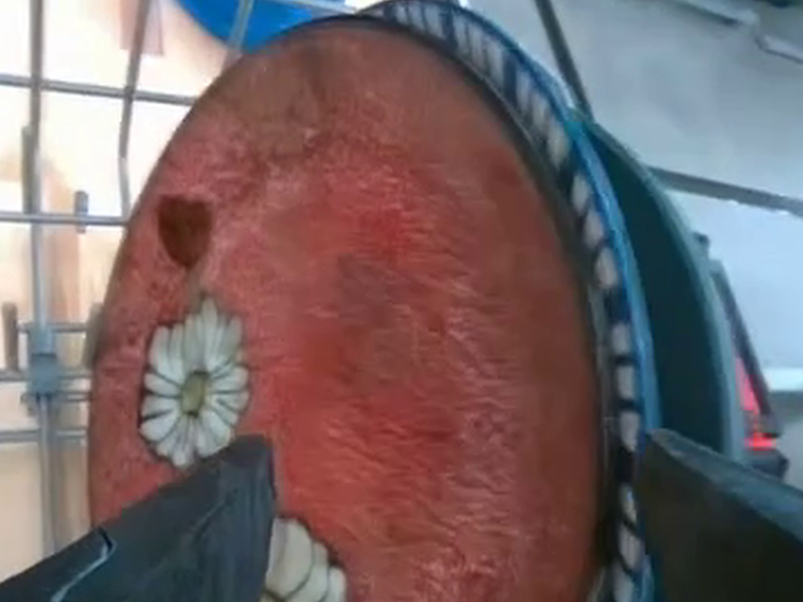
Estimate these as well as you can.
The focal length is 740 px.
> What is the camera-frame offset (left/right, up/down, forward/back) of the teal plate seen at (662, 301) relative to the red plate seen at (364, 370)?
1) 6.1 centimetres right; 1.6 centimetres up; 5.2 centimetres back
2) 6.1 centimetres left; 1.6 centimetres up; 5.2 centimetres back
1
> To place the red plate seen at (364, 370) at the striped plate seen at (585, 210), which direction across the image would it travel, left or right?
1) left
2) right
2
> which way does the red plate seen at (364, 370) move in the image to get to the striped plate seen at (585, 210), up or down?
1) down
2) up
2
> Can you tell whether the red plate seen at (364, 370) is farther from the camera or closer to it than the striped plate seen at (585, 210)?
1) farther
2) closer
1
